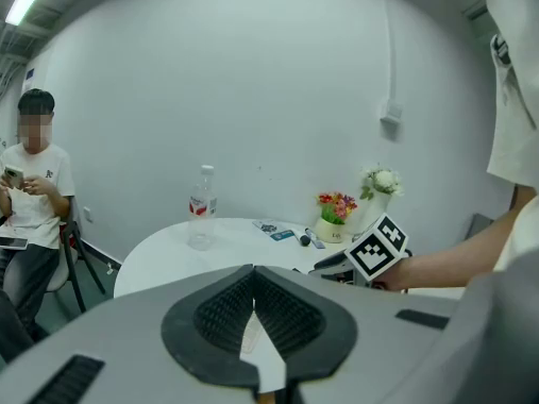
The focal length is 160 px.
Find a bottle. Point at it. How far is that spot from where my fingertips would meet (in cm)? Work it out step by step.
Where the fingertips would meet: pixel (262, 259), depth ≈ 11.0 cm
Bottle: pixel (203, 199), depth ≈ 38.0 cm
Ahead = object depth - fingertip depth = 38.0 - 11.0 = 27.0 cm
Right of the fingertips ≈ -12.3 cm
Down from the fingertips ≈ -2.1 cm
Straight-line distance = √(ahead² + right² + down²) = √(27.0² + (-12.3)² + (-2.1)²) = 29.7 cm
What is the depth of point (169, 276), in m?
0.303
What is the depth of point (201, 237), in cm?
41.6
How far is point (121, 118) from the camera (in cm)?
72.7
